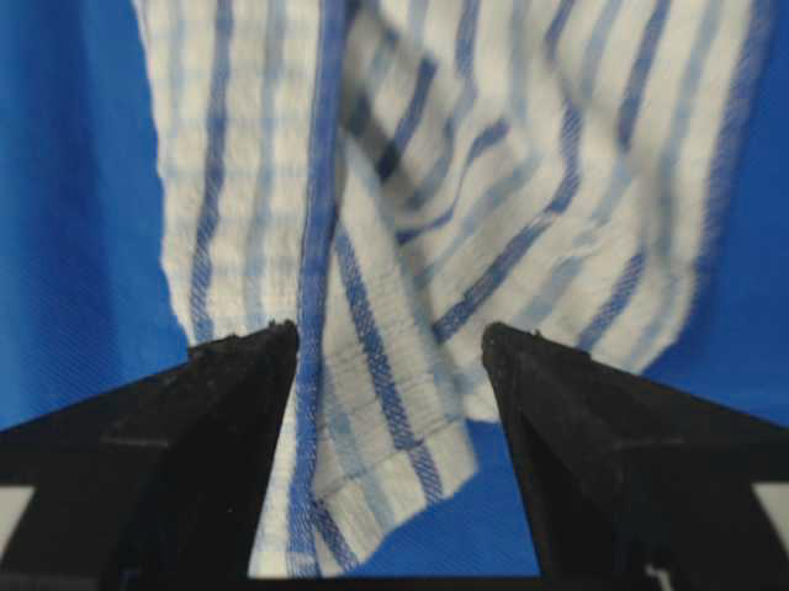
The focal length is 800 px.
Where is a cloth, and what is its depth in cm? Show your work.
Pixel: (396, 175)
Opposite edges: (170, 288), (699, 288)
Span in pixels = 699 - 170 = 529 px
Physical span ~ 14.5 cm
Distance from the camera = focal length * physical span / span in pixels = 800 * 14.5 / 529 = 21.9 cm
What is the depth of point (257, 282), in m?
0.213
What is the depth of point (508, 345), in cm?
13.6
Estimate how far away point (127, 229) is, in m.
0.224
